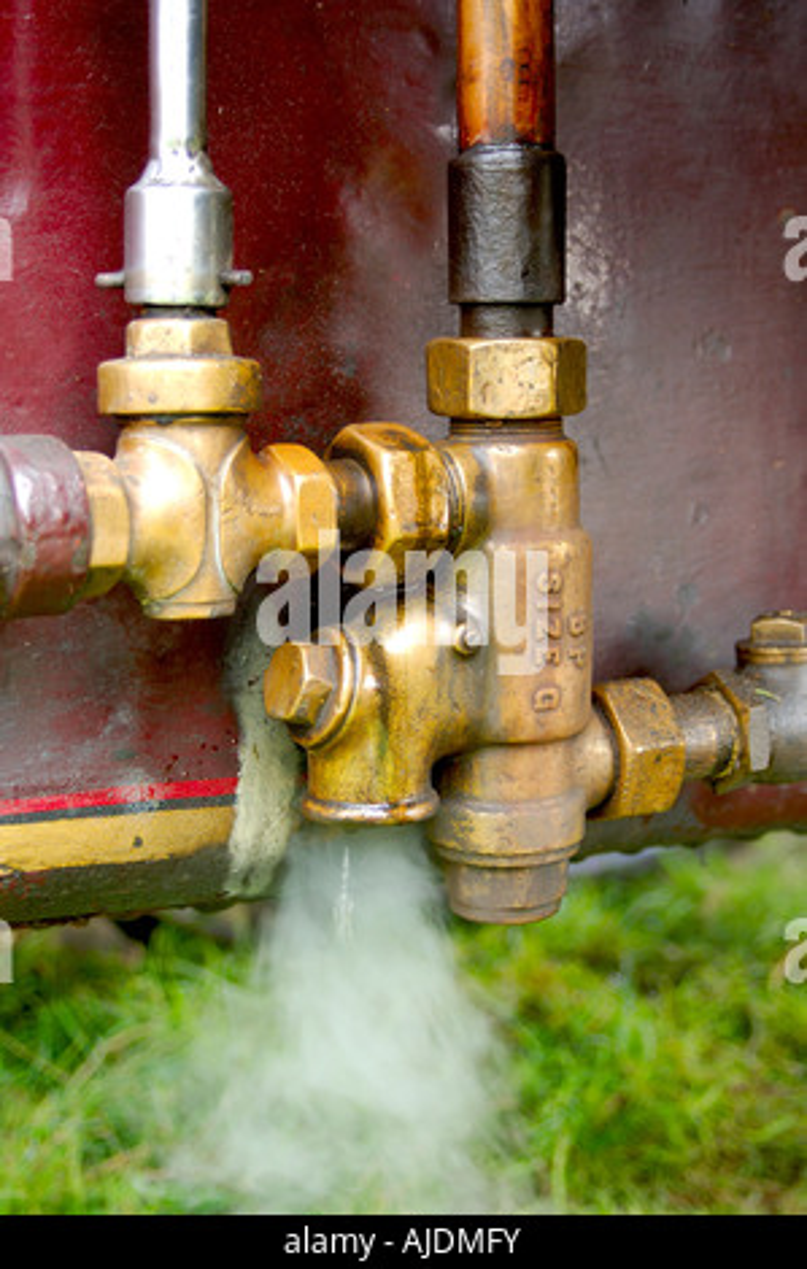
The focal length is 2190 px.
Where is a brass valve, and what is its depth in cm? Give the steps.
Pixel: (195, 476)
Opposite edges: (168, 319), (219, 614)
Apparent size = sqrt((219 - 168)^2 + (614 - 319)^2) = 299 px
True size: about 8.9 cm
Distance = focal length * true size / apparent size = 2190 * 8.9 / 299 = 65.2 cm
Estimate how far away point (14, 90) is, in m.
0.693
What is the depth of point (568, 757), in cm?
72.0
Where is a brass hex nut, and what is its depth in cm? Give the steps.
Pixel: (506, 379)
Opposite edges: (430, 379), (584, 379)
Apparent size = 584 - 430 = 154 px
True size: about 4.8 cm
Distance = focal length * true size / apparent size = 2190 * 4.8 / 154 = 68.3 cm
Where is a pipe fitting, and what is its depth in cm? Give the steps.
Pixel: (376, 711)
Opposite edges: (327, 822), (425, 595)
Apparent size = sqrt((425 - 327)^2 + (822 - 595)^2) = 247 px
True size: about 7.7 cm
Distance = focal length * true size / apparent size = 2190 * 7.7 / 247 = 68.3 cm
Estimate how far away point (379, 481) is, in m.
0.677
